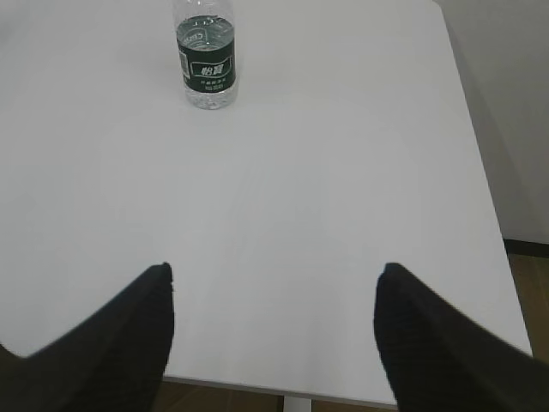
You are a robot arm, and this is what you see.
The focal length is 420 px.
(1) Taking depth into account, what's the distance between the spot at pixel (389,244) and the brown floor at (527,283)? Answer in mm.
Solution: Looks like 1069mm.
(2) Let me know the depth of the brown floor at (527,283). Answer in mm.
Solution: I'd say 1236mm.
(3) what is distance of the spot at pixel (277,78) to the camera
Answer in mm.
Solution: Roughly 528mm.
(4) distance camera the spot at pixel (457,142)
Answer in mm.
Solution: It's 487mm away.
